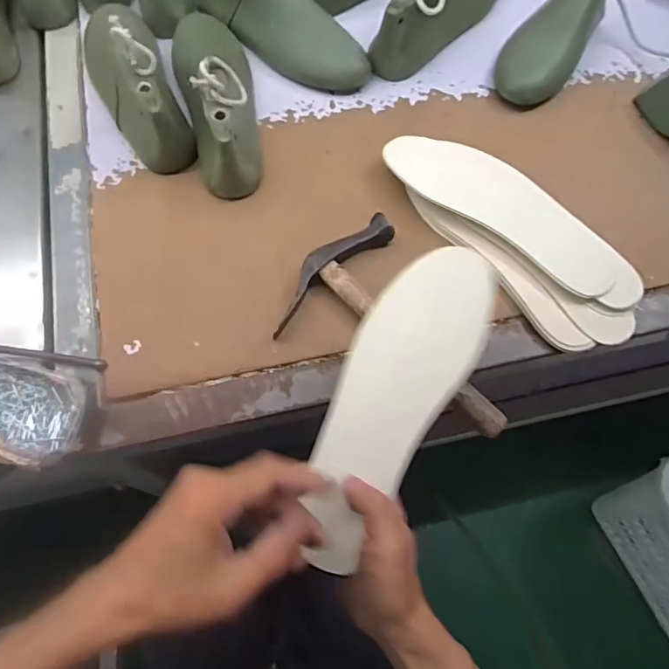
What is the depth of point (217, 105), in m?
0.51
